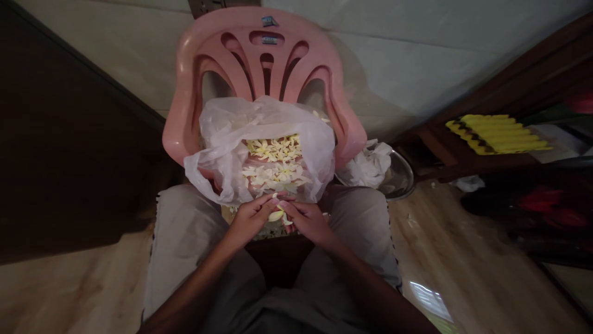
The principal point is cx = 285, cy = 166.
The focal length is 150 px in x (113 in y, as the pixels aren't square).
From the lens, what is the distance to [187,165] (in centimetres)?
35.1

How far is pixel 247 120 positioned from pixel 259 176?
25.5cm

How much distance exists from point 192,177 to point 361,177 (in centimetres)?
96.1

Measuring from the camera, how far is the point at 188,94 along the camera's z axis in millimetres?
406

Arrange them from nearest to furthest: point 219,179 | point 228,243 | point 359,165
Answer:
point 228,243, point 219,179, point 359,165

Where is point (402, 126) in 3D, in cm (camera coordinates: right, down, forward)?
(83.4, -37.5, 104.2)

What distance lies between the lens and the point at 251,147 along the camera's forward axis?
1.780 feet

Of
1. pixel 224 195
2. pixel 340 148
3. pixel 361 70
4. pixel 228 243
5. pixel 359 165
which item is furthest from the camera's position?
pixel 359 165

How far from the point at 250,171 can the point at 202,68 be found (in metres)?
0.43

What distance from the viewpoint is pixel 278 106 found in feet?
1.52

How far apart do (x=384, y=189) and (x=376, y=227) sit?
0.96 metres

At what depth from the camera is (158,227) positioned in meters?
0.32

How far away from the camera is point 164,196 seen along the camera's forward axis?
36.4 cm

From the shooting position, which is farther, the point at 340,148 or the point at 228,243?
the point at 340,148

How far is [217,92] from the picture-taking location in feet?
2.08

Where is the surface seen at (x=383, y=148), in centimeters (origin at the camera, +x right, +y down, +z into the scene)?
(54.3, -12.6, 81.0)

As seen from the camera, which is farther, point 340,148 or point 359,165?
point 359,165

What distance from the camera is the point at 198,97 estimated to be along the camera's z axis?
454mm

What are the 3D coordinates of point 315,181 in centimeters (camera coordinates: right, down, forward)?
(8.2, 5.4, 39.9)

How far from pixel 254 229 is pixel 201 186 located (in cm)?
20.0

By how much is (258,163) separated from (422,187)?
1.39 m

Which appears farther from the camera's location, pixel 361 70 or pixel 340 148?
pixel 361 70

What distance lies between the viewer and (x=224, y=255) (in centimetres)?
24.7
